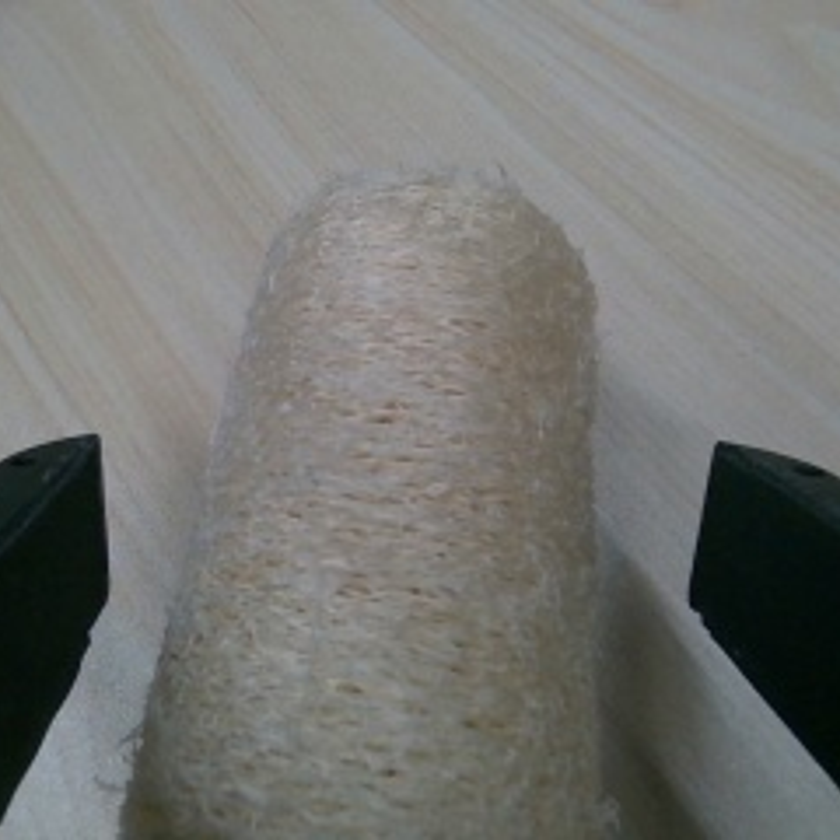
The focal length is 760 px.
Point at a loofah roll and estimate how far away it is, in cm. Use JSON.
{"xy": [369, 708], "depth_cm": 6.4}
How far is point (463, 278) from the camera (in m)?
0.083
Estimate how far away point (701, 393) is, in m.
0.124
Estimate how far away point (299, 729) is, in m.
0.064
